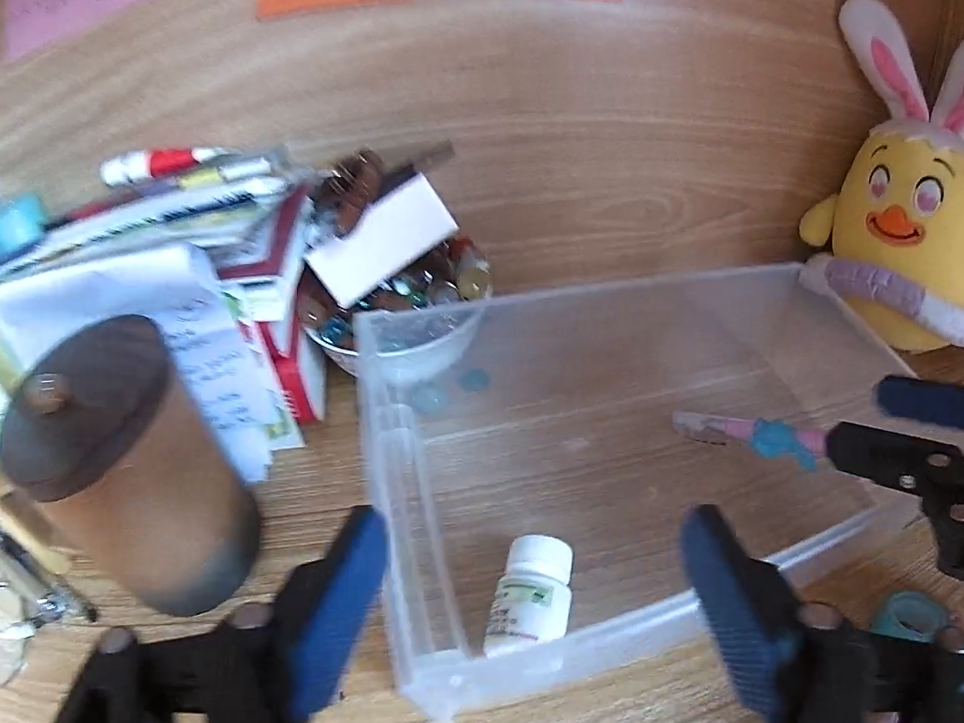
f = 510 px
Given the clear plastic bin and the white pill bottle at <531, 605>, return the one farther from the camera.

The clear plastic bin.

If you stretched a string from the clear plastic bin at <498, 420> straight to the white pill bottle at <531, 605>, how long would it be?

Approx. 0.123 m.

